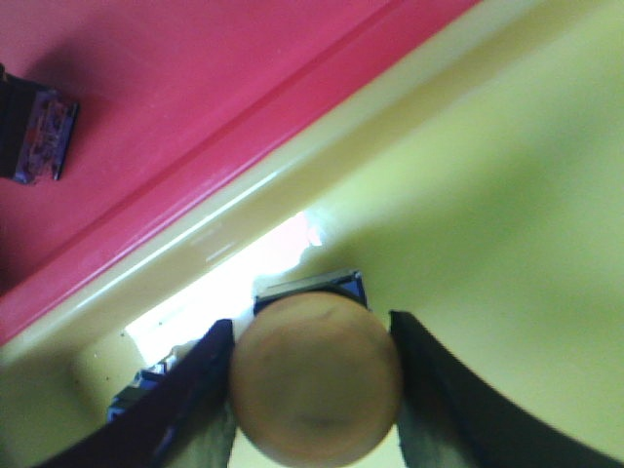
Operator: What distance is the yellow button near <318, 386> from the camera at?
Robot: 9.3cm
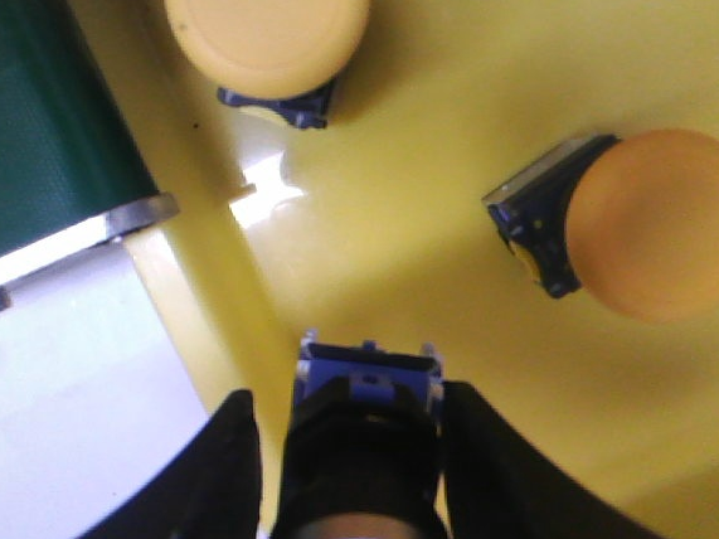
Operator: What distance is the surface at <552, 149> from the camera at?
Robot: 19.8cm
